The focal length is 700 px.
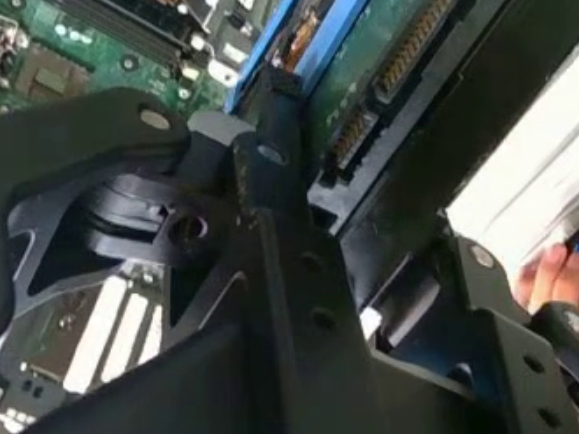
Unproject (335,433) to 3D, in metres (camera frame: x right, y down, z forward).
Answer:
(0.004, 0.021, 0.068)

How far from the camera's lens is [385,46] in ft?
0.397

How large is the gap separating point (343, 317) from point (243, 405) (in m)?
0.017

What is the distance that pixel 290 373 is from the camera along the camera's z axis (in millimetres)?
73

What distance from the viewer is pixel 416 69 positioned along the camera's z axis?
11.7cm

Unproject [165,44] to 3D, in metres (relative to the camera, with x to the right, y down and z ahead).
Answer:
(-0.073, -0.101, 0.405)

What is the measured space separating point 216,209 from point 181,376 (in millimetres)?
39

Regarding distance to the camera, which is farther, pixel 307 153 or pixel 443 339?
pixel 307 153

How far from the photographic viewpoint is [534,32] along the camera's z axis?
110mm

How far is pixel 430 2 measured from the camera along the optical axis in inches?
4.43

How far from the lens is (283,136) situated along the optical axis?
12.9 cm

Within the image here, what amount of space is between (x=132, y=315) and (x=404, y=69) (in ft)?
1.411

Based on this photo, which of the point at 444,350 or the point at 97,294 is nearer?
the point at 444,350

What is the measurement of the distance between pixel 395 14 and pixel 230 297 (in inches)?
2.39

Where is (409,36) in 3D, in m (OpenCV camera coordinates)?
(0.020, -0.031, 0.116)

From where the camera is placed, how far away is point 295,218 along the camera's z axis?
0.105m

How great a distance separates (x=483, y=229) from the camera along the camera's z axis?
1.677 ft

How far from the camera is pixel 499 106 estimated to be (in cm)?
11.7

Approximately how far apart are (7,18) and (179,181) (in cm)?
36.1

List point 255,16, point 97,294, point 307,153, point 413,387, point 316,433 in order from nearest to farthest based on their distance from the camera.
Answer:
point 316,433 → point 413,387 → point 307,153 → point 255,16 → point 97,294

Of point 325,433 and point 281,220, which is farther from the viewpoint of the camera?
point 281,220

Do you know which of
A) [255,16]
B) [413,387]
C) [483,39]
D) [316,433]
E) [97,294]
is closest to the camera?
[316,433]

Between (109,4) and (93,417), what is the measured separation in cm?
35.5
